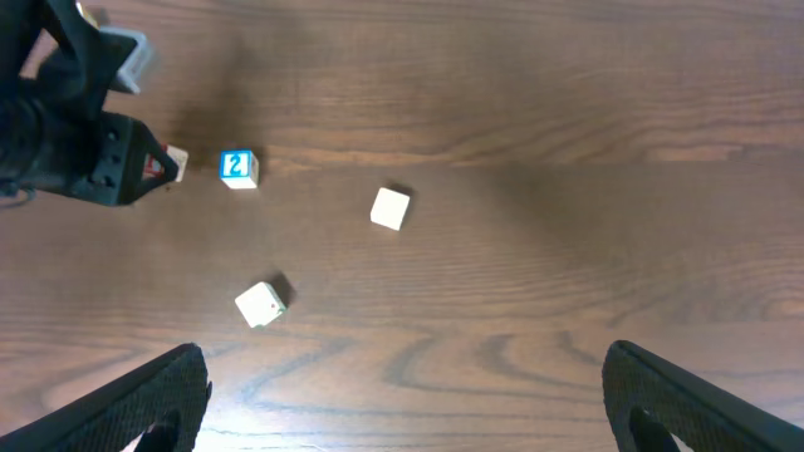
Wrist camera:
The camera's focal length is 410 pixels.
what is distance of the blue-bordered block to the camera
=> It's 405 millimeters away.
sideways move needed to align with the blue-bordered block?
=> Probably 161 millimeters left.
